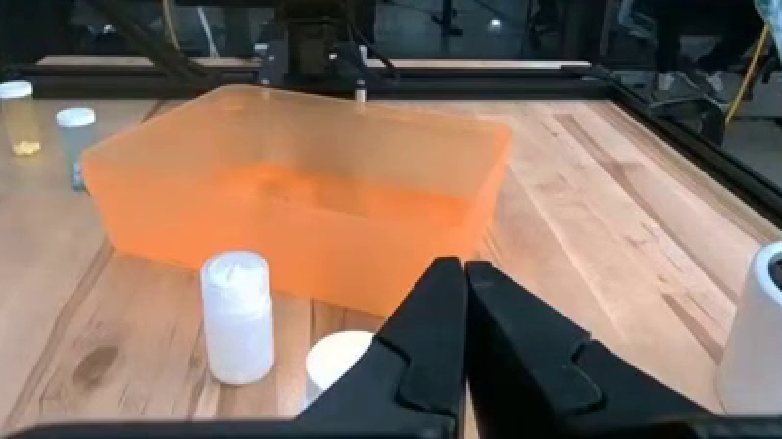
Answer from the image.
Q: Which side of the bottle at column 232, row 273, left or right from the camera's view, is nearer to the cap at column 75, row 116 for a hand to reach in?
[A] right [B] left
A: B
Q: A curtain is raised over the photo from its bottom edge. Which of the cap at column 75, row 116 or the bottle at column 232, row 273 gets covered first?
[A] the cap [B] the bottle
A: B
Q: With a gradient filter shading the lower part of the frame, which of the cap at column 75, row 116 or the bottle at column 232, row 273 receives heavier shading?
[A] the bottle [B] the cap
A: A
Q: Nudging the cap at column 75, row 116 so it sits further from the image's vertical centre line means moving it which way, left or right?
[A] right [B] left
A: B
Q: Of the left or right border of the picture, which does the bottle at column 232, row 273 sit nearer to?
[A] right [B] left
A: B
Q: In a camera frame with z pointing forward, is the z-offset from the cap at column 75, row 116 to the bottle at column 232, row 273 negative or positive?
[A] negative [B] positive
A: A
